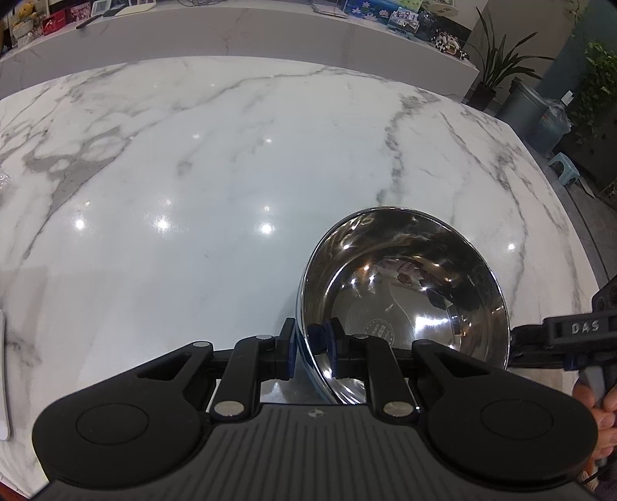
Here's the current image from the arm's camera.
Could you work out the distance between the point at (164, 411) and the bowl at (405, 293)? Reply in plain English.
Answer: The direct distance between the point at (164, 411) and the bowl at (405, 293) works out to 6.8 inches.
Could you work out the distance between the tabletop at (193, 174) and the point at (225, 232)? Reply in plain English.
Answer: The direct distance between the tabletop at (193, 174) and the point at (225, 232) works out to 2.8 inches.
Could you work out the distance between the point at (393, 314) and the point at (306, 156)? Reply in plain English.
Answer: The direct distance between the point at (393, 314) and the point at (306, 156) works out to 7.0 inches.
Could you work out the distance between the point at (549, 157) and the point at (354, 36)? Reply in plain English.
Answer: The direct distance between the point at (549, 157) and the point at (354, 36) works out to 70.9 inches.
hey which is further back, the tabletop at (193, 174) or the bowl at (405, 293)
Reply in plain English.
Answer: Comparing how far the tabletop at (193, 174) and the bowl at (405, 293) are from the camera, the farther is the tabletop.
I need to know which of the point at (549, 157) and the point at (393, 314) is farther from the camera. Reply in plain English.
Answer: Of the two, the point at (549, 157) and the point at (393, 314), the farther is the point at (549, 157).
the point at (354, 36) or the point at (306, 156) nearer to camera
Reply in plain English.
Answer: Depth-wise, of the point at (354, 36) and the point at (306, 156), the nearer is the point at (306, 156).
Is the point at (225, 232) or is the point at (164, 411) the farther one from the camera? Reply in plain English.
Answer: Of the point at (225, 232) and the point at (164, 411), the camera is farther from the point at (225, 232).
